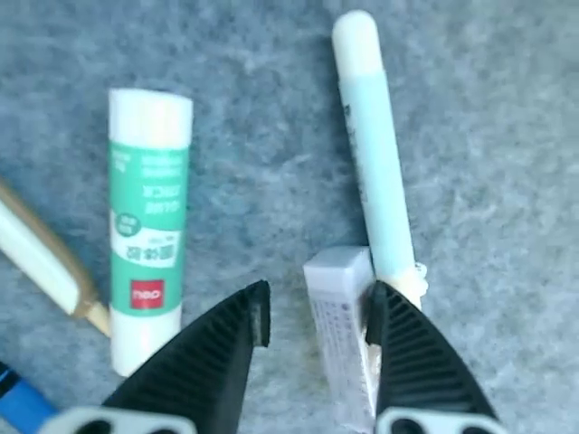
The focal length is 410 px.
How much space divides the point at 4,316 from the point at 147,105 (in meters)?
0.097

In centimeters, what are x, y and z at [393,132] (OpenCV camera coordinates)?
(2.6, -2.3, 11.2)

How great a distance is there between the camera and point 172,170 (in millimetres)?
105

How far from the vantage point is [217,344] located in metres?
0.098

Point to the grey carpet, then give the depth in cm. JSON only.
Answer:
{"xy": [262, 108], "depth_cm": 11.4}

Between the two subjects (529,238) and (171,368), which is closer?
(171,368)

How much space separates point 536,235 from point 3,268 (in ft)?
0.555

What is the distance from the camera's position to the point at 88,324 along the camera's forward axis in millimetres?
139

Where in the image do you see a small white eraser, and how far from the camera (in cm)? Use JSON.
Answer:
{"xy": [337, 348], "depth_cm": 12.4}

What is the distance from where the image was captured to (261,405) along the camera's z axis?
0.147m

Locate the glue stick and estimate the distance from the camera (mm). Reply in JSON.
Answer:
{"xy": [147, 225], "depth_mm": 107}

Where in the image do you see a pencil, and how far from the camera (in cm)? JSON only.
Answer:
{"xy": [36, 258], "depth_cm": 11.9}

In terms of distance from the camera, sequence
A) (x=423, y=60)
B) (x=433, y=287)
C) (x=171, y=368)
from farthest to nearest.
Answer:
(x=433, y=287), (x=423, y=60), (x=171, y=368)

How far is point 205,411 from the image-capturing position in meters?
0.080

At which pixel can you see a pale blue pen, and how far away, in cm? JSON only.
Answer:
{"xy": [372, 162], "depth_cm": 11.1}

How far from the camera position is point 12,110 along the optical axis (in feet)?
0.381

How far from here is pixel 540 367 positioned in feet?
0.465

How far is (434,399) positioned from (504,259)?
63mm

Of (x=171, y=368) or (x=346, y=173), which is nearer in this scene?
(x=171, y=368)

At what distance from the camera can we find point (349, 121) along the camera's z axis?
0.111m

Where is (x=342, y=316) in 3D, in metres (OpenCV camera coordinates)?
(0.012, 0.029, 0.118)

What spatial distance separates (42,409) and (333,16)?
15.6cm
